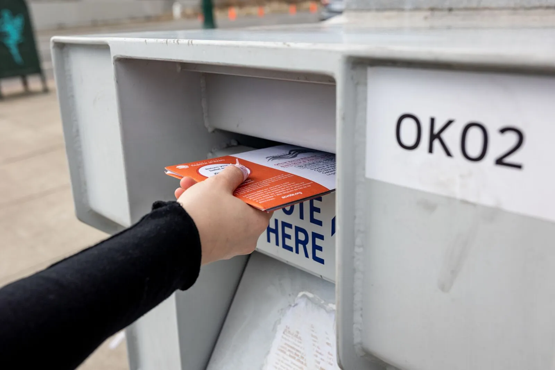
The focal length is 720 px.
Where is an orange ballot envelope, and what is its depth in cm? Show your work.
Position in the image: (272, 174)
Endpoints: (165, 170), (333, 176)
Size in pixels = √((333 - 165)² + (176 - 170)²) = 168 px
Physical size ≈ 18.0 cm
Distance = focal length · physical size / size in pixels = 720 · 18.0 / 168 = 77.1 cm
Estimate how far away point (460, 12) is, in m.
1.07
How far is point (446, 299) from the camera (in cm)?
60.4
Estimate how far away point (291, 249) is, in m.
0.85
